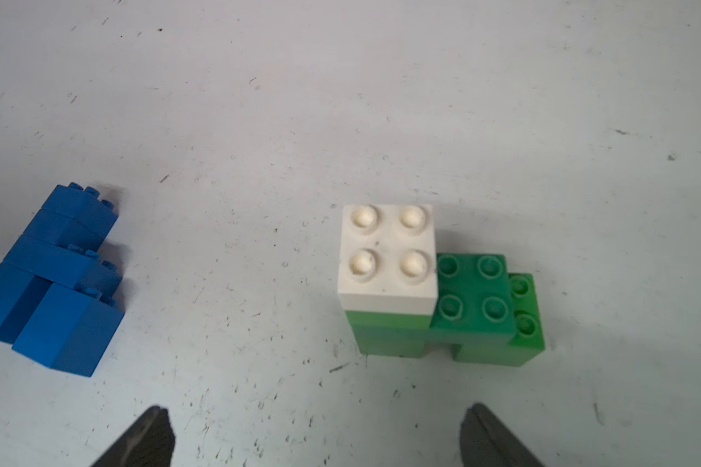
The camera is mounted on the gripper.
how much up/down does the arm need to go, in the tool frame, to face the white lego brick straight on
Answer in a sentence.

Shift 0.019 m up to line up.

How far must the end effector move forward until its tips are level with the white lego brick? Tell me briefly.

Close to 0.041 m.

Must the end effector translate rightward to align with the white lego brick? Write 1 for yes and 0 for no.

1

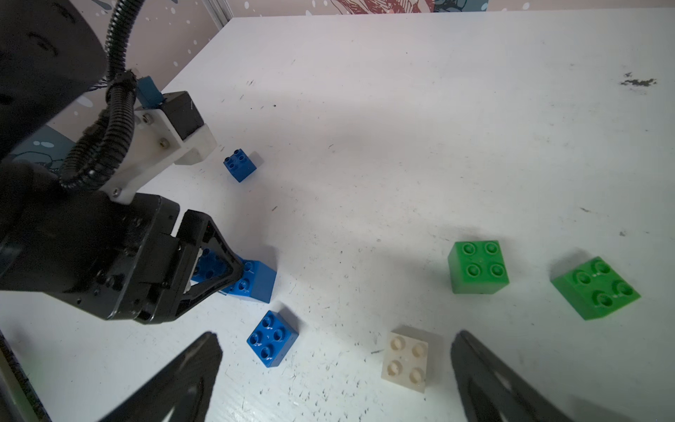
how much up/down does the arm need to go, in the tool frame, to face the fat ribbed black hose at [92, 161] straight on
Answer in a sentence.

Shift 0.056 m up to line up.

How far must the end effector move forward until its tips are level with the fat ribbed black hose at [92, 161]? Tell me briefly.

Close to 0.047 m.

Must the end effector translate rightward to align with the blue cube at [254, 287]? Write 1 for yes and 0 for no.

0

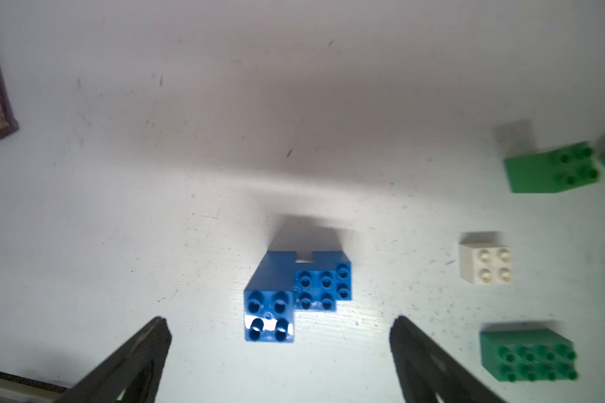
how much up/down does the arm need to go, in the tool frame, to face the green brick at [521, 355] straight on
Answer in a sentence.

Shift 0.115 m down to line up.

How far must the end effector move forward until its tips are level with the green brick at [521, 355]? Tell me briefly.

Close to 0.060 m.

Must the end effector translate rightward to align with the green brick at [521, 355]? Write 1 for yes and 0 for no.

1

